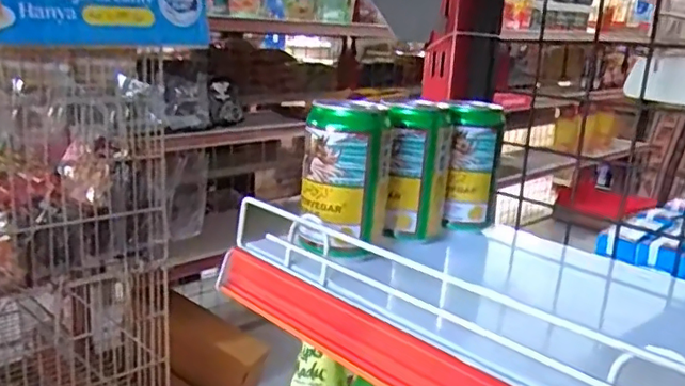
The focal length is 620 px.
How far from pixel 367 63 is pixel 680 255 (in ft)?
4.92

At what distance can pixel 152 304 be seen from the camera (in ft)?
3.76

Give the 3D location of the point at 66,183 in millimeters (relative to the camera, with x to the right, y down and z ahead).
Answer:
(-465, -15, 1038)

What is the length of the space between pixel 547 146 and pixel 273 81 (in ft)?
4.83

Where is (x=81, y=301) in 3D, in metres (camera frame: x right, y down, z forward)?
(-0.439, 0.182, 1.037)

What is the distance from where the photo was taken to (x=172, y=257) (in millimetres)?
1156

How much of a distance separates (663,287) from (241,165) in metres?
1.30

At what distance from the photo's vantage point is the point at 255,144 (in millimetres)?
1674

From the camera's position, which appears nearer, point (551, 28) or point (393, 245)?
point (393, 245)

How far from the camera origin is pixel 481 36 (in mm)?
608

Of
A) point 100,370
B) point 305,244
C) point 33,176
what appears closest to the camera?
point 305,244

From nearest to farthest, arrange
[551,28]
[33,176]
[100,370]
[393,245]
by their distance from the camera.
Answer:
1. [393,245]
2. [33,176]
3. [100,370]
4. [551,28]

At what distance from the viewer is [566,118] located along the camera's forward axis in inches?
106.26

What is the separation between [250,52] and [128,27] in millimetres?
712

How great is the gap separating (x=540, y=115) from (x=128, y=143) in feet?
7.02

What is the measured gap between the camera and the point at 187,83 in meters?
1.17

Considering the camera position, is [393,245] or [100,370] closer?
[393,245]

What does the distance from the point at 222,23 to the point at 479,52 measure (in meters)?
1.04

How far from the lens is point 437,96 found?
61.8 centimetres

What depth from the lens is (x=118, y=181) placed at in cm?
105.4

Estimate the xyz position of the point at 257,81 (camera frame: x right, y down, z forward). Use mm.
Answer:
(-245, -322, 1779)

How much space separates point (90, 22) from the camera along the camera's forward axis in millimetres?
933

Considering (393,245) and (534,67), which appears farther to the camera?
(534,67)
